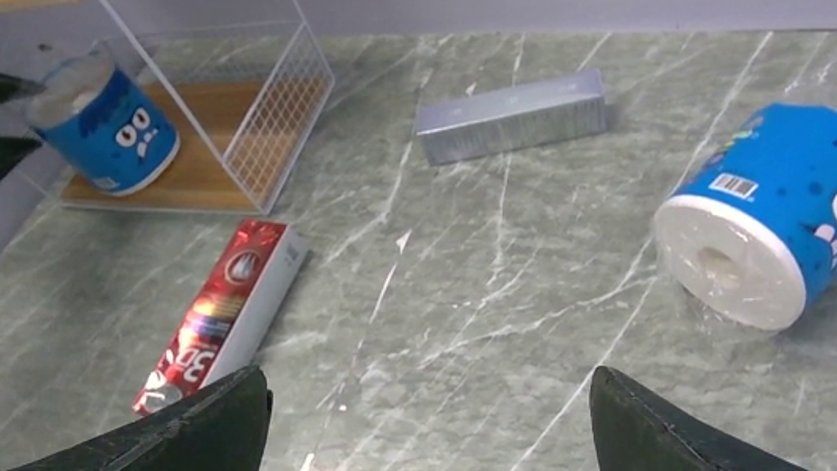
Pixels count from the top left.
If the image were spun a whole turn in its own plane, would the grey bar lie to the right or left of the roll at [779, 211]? left
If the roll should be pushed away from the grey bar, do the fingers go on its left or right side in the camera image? left
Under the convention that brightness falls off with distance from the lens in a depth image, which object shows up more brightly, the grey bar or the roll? the roll
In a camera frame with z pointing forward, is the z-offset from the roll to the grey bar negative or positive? positive
